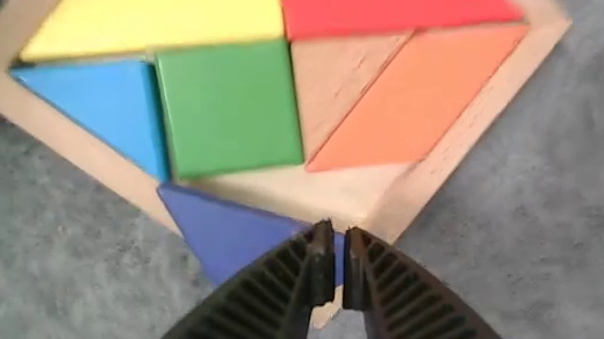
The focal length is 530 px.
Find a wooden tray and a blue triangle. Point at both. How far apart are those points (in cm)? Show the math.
Wooden tray: at (552, 26), depth ≈ 15.4 cm
Blue triangle: at (95, 98), depth ≈ 14.3 cm
Difference in the image plane ≈ 12.9 cm
Depth difference = 15.4 − 14.3 = 1.1 cm
Straight-line distance = √(difference in the image plane² + depth difference²) = √(12.9² + 1.1²) = 12.9 cm
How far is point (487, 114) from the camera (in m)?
0.155
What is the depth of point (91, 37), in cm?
13.9
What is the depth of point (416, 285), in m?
0.105
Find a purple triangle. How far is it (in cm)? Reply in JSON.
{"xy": [229, 224], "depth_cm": 14.1}
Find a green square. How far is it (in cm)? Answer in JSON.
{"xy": [227, 102], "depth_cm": 14.6}
